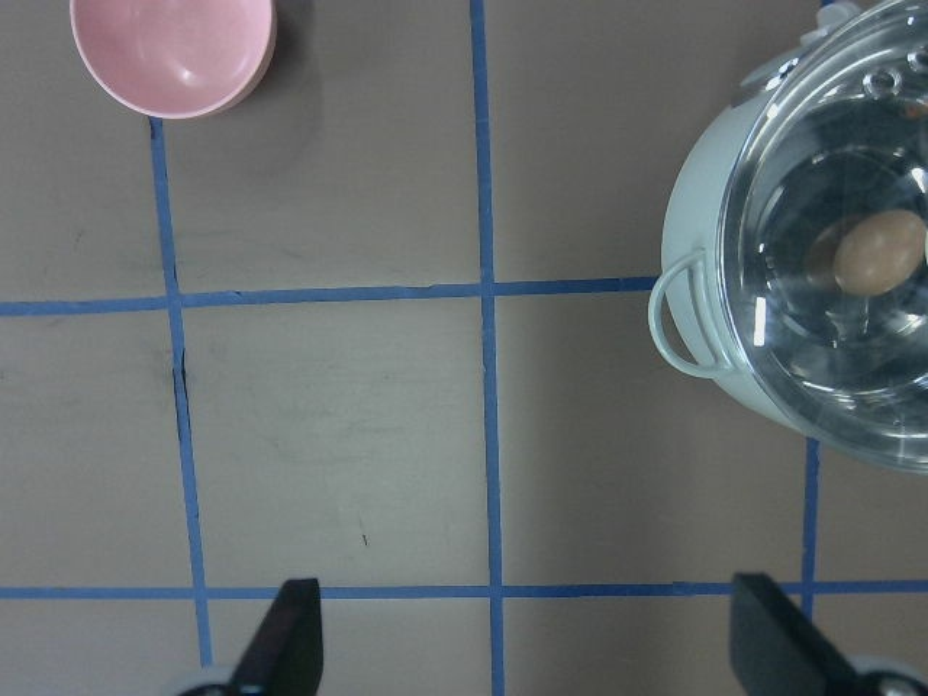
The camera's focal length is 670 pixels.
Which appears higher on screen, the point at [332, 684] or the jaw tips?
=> the jaw tips
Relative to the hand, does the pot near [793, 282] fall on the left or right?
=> right
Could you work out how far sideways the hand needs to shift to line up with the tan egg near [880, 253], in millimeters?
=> 248 mm right
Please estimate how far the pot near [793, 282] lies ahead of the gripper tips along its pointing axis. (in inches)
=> approx. 11.4 in
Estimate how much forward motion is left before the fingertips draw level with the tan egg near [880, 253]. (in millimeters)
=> approx. 272 mm
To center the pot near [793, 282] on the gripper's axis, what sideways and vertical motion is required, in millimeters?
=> 202 mm right; 72 mm up
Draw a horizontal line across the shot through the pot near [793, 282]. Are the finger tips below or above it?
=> below
